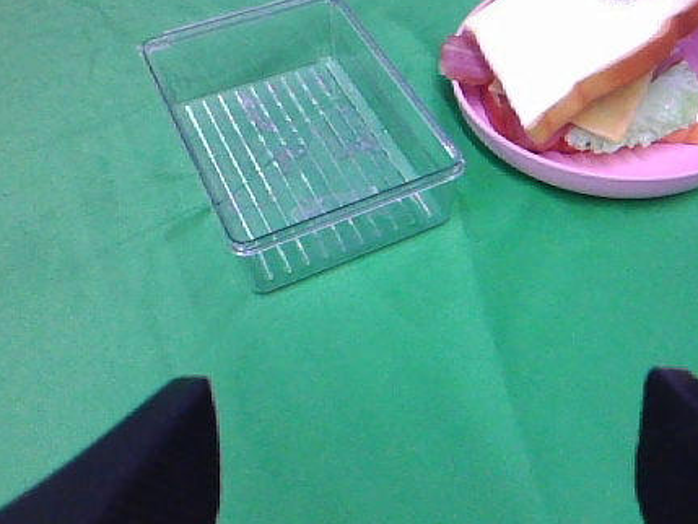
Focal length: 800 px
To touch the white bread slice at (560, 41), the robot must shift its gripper 3.3 in right, 0.1 in up and 14.6 in forward.
